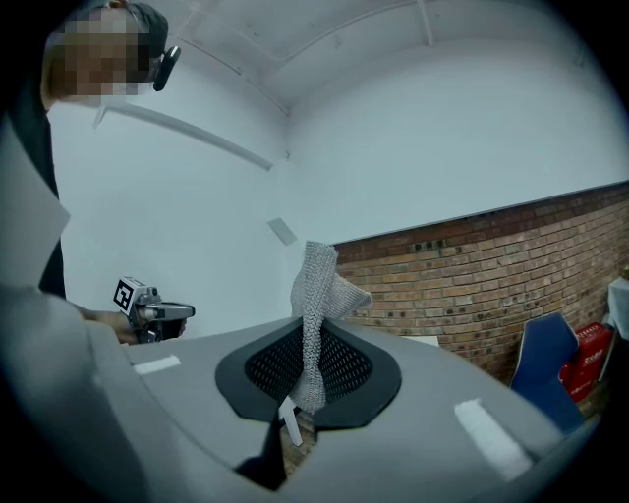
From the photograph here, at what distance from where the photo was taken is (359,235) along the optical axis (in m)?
0.87

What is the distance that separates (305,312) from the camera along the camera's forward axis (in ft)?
0.31

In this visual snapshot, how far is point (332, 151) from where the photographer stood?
1.01 meters

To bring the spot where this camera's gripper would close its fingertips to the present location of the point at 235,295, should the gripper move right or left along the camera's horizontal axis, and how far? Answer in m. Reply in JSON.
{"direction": "left", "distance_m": 0.463}

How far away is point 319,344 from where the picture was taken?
90 millimetres

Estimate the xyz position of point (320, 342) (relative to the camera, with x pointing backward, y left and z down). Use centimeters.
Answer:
(-9.0, -0.4, 6.5)

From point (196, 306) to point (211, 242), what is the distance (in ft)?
1.15

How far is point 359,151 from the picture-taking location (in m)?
0.88

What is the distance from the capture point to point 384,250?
2.999 ft

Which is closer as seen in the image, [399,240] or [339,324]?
[339,324]

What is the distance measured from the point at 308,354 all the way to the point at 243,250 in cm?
90.9

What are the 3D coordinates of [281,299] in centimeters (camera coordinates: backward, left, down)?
(-104.4, 25.1, 38.7)

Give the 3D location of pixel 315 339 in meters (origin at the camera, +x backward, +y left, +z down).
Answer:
(-0.090, 0.000, 0.062)

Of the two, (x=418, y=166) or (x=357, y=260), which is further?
(x=357, y=260)

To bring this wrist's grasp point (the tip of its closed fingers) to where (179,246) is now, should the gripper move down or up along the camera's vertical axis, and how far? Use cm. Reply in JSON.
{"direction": "up", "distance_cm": 5.6}

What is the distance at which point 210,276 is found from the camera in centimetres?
69.3

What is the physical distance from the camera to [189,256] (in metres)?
0.62

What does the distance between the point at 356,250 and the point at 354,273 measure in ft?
0.55

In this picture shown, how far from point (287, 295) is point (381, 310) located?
2.252 ft

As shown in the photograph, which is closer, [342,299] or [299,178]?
[342,299]

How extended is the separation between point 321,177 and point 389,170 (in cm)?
48.6

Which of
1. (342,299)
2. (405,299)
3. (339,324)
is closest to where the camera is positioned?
(339,324)

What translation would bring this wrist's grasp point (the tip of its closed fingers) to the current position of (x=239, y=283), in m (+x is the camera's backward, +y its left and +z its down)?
(-0.711, 0.450, 0.167)

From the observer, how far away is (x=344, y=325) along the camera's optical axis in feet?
0.29

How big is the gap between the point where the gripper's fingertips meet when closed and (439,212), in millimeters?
848

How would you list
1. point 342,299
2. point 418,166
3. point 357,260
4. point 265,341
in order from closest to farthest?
point 265,341 < point 342,299 < point 418,166 < point 357,260

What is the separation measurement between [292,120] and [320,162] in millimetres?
822
